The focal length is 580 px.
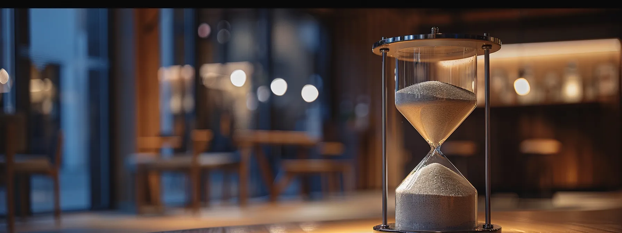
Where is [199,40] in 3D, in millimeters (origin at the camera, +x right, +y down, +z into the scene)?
(-1337, -913, 6945)

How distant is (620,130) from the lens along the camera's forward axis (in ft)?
20.4

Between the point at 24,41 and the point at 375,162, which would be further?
the point at 375,162

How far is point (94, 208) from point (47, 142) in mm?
832

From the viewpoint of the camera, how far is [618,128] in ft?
20.4

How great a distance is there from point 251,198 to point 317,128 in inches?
68.8

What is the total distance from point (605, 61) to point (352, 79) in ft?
12.1

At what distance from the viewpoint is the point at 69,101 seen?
567cm

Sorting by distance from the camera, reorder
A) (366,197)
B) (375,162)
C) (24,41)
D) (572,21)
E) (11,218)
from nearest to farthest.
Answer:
1. (11,218)
2. (24,41)
3. (572,21)
4. (366,197)
5. (375,162)

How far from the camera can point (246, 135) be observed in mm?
6047

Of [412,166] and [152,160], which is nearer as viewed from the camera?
[152,160]

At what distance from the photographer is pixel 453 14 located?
6891 millimetres

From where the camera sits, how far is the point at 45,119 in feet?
17.7

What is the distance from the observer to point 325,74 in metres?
8.98

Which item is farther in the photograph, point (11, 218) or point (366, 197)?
point (366, 197)

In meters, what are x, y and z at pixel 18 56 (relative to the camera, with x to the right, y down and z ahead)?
(-2.59, -0.53, 5.12)

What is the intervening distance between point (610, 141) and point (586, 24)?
1.29 meters

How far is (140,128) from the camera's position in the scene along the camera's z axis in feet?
20.4

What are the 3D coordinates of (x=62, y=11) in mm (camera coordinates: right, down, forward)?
(-2408, -1023, 5629)

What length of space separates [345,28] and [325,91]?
40.6 inches

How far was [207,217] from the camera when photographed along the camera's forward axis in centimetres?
500

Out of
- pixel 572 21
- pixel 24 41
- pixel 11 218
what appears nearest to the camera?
pixel 11 218

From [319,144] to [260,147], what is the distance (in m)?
1.51
